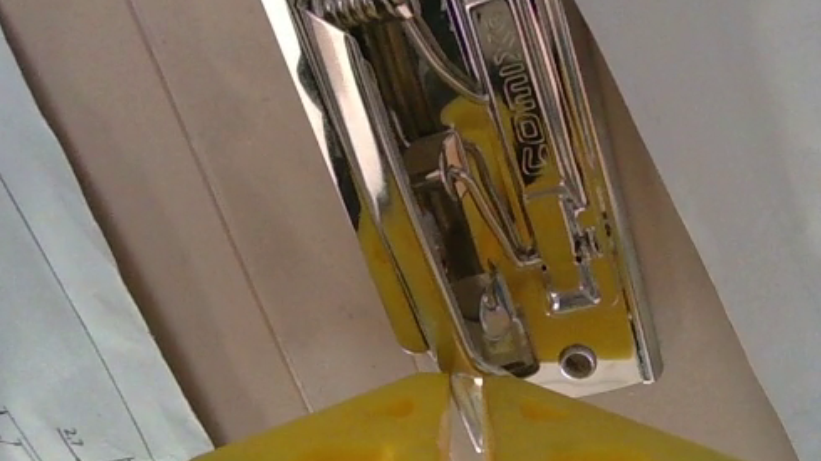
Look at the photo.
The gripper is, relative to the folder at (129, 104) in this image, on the right.
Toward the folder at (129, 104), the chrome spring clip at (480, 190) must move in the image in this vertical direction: up.
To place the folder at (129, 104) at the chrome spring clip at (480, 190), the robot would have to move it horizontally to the right in the image.
